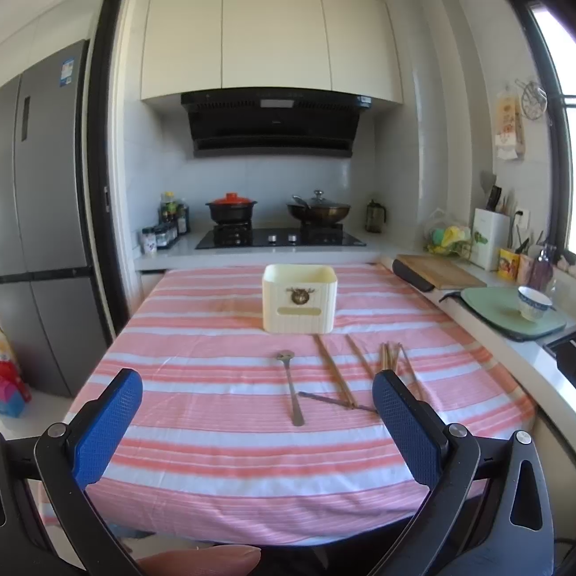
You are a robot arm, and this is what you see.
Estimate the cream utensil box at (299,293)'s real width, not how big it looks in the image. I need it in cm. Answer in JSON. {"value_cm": 15.6}
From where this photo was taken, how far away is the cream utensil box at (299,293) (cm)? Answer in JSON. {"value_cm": 56.1}
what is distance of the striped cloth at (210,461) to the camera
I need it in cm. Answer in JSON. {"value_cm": 30.5}
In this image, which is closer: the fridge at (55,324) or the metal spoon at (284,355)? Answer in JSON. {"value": "metal spoon"}
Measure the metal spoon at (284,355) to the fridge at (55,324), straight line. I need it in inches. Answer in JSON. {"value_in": 46.7}
